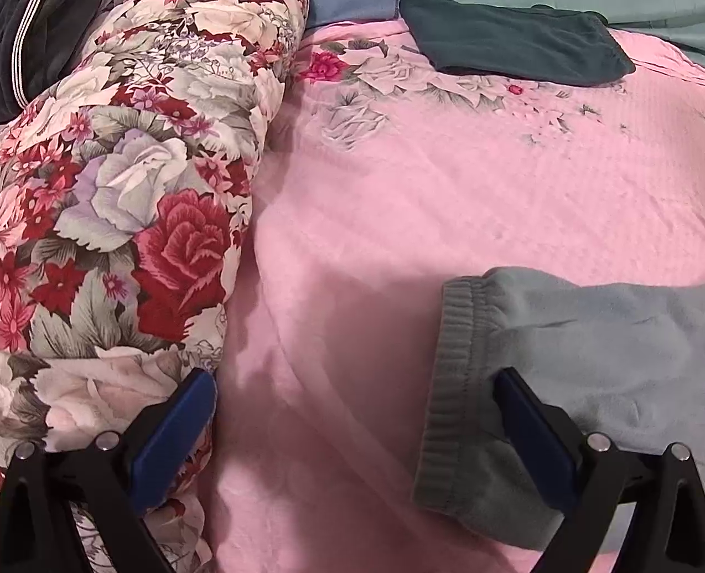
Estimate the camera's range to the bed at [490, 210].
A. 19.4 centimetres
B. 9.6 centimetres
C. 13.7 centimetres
A
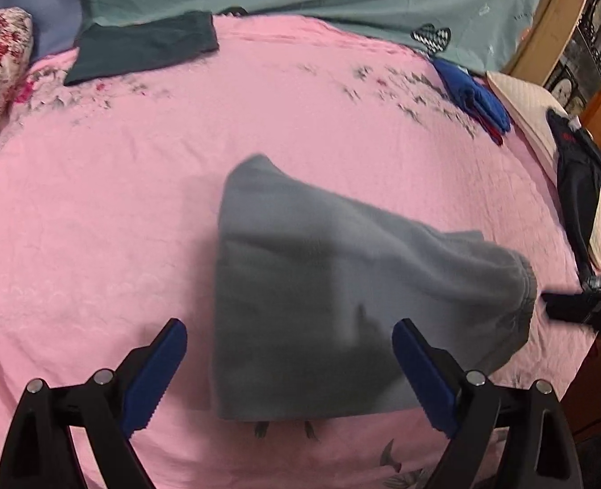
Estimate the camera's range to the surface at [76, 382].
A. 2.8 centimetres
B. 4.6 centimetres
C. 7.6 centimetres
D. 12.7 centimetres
D
